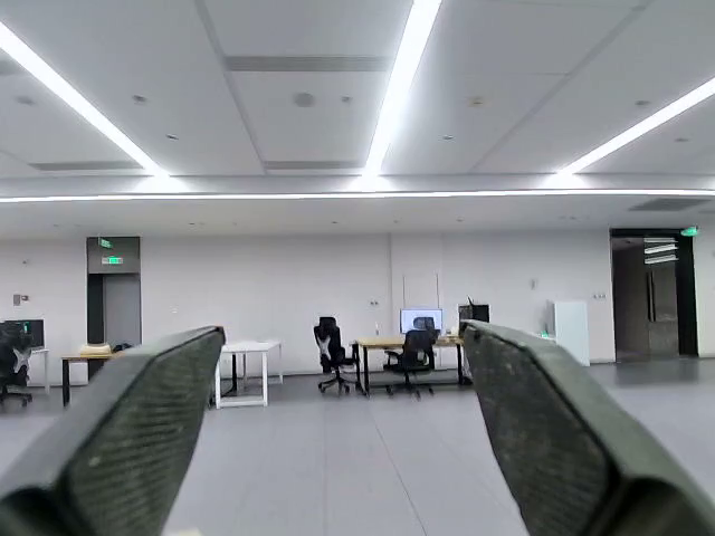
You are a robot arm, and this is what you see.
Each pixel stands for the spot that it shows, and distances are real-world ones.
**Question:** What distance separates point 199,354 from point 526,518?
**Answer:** 81 mm

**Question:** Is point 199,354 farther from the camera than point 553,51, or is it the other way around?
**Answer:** point 553,51

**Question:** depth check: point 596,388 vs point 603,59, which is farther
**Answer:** point 603,59

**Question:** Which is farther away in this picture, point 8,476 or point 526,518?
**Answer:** point 526,518

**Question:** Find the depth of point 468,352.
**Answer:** 95 mm

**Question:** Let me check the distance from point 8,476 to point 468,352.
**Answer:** 94 mm

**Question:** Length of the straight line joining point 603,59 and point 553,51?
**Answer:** 307 mm

